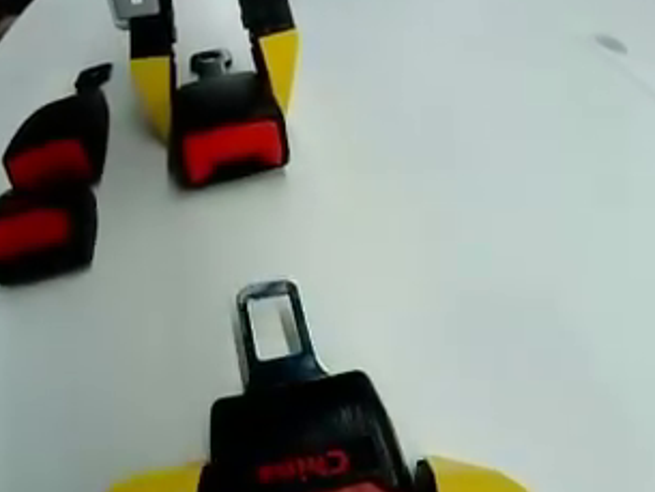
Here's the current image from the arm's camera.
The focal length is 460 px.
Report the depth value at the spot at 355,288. About 16.5 cm.
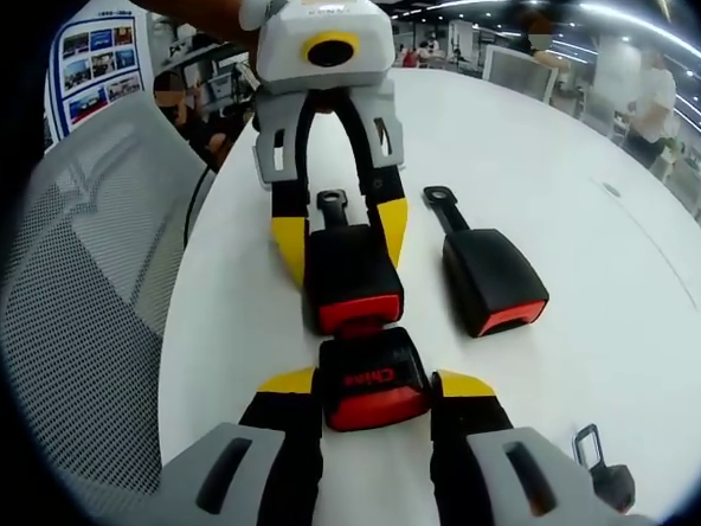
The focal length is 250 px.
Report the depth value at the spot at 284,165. About 14.2 cm.
